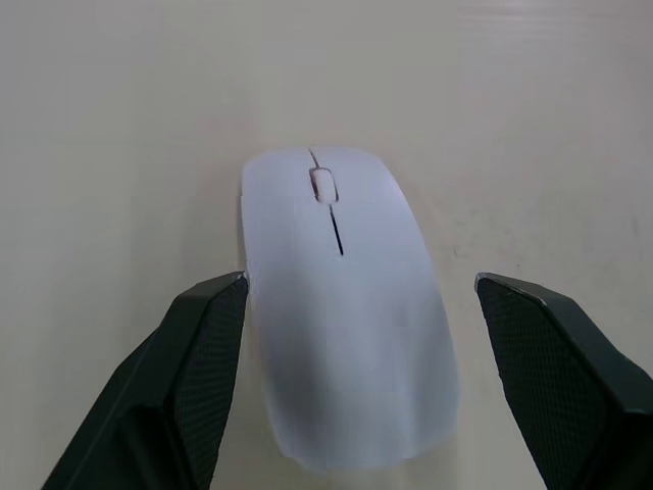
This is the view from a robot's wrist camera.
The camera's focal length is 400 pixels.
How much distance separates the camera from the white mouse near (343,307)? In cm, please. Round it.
around 10 cm
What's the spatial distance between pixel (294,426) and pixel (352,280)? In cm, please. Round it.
around 4 cm
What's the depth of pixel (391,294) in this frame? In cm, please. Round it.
around 10 cm
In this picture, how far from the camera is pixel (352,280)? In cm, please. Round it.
around 10 cm
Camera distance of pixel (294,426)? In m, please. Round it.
around 0.09 m
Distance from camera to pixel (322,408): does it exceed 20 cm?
no
